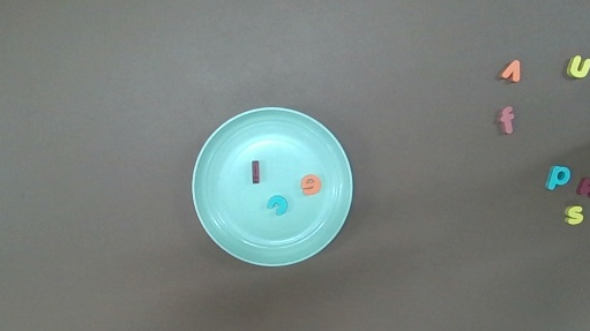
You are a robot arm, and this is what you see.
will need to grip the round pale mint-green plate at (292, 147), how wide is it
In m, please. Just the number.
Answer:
0.197
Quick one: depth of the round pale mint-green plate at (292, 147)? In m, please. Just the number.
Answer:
0.561
